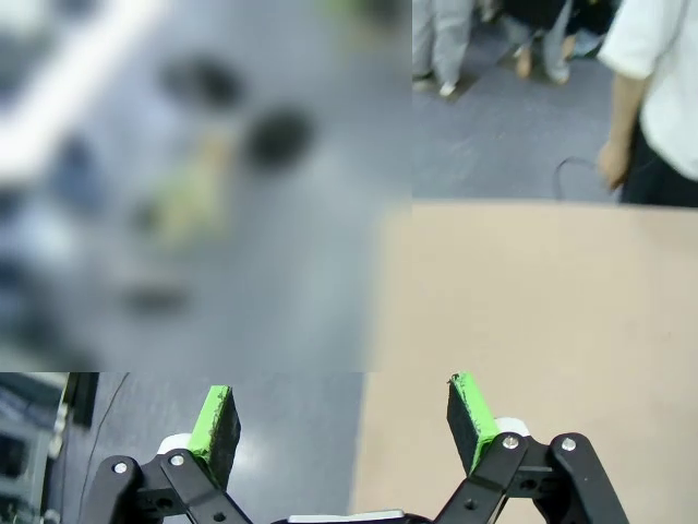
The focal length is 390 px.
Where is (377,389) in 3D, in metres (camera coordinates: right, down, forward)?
(0.024, 0.120, 0.431)

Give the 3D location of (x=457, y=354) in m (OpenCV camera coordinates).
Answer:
(0.114, 0.081, 0.432)

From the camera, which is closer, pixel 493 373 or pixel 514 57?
pixel 493 373

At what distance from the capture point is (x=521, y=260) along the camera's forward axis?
468mm

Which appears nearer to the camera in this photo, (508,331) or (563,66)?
(508,331)

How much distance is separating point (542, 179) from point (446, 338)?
4.382 ft

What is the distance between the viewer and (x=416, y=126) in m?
1.726

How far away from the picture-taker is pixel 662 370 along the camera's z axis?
37.4 cm

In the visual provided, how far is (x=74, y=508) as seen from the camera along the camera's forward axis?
4.362ft

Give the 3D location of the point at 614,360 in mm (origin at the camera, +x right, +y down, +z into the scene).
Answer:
(306, 93, 393)

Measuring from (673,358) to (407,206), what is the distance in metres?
0.413

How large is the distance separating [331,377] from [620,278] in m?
1.127

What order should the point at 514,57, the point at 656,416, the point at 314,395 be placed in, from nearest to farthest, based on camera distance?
the point at 656,416 → the point at 314,395 → the point at 514,57

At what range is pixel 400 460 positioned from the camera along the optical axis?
0.393m

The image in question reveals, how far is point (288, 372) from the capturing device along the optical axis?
144.7 cm

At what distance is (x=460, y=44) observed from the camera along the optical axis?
1.732 metres

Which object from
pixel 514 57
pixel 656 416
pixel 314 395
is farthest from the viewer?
pixel 514 57

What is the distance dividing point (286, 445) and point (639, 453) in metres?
1.216

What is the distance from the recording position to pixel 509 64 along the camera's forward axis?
6.121 feet

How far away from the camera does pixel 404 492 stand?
37.6 centimetres

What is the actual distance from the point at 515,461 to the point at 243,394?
148.4 centimetres

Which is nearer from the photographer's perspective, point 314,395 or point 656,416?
point 656,416

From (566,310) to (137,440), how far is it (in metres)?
1.713
